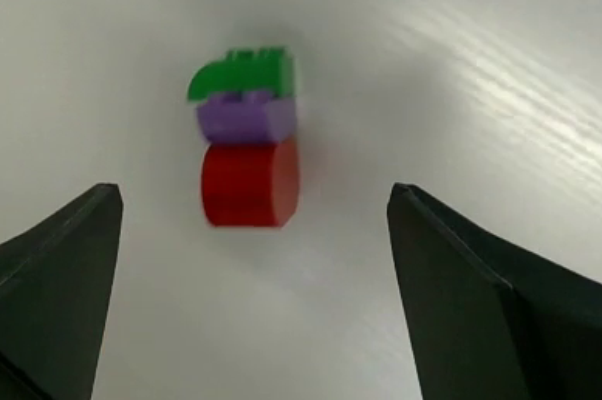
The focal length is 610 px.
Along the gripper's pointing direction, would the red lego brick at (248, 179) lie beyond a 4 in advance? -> no
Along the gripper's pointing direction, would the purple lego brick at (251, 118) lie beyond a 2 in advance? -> yes
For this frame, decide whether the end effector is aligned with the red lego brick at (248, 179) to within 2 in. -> no
